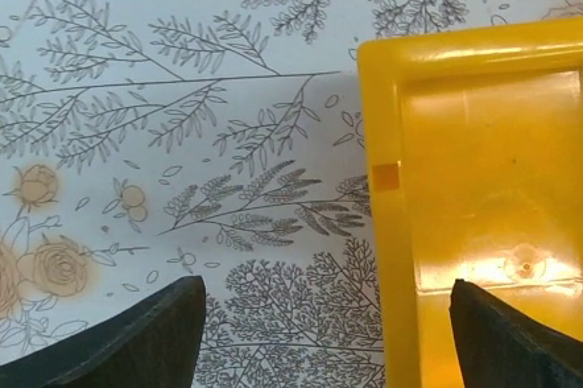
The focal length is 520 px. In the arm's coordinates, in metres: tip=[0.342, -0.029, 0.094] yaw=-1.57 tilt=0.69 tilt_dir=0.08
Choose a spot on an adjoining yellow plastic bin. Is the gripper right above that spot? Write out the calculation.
Adjoining yellow plastic bin: pixel (570, 165)
Going straight down, the gripper lands at: (341, 238)
Gap right in the image ≈ 0.092 m
Gap up in the image ≈ 0.033 m
Image right, in the arm's axes = (cos(yaw), sin(yaw)) = (cos(-1.57), sin(-1.57)) = (0.001, -1.000)
Image up, in the arm's axes = (-sin(yaw), cos(yaw)) = (1.000, 0.001)
Move = gap right × image right + gap up × image up = 0.092 × (0.001, -1.000) + 0.033 × (1.000, 0.001) = (0.033, -0.092) m
Goal = tip + move = (0.342, -0.029) + (0.033, -0.092) = (0.375, -0.121) m
Length of the move = √(0.033² + (-0.092)²) = 0.098 m
Lined up (within 0.02 m)? 0.098 ≥ 0.02, so no
